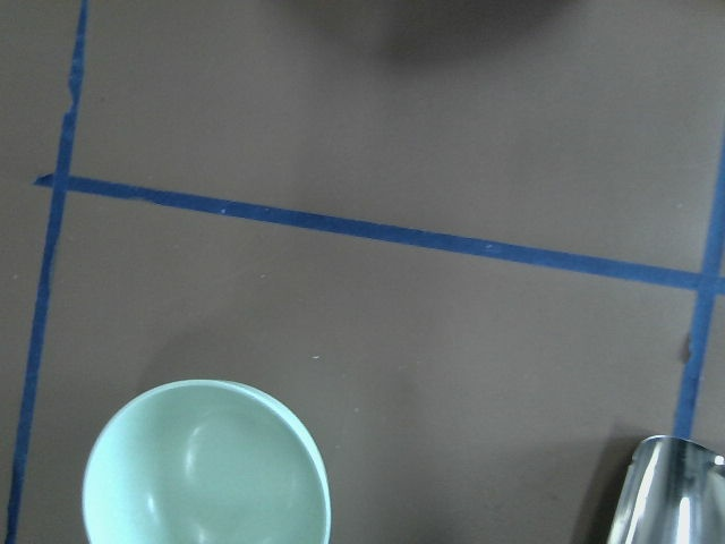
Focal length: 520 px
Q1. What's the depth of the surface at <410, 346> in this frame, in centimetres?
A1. 31.4 cm

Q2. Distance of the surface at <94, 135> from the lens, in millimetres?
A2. 339 mm

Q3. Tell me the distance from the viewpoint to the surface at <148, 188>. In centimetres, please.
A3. 33.4 cm

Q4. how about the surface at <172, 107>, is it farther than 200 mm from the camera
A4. Yep

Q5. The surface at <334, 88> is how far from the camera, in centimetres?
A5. 31.9 cm

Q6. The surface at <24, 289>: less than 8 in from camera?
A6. Nope

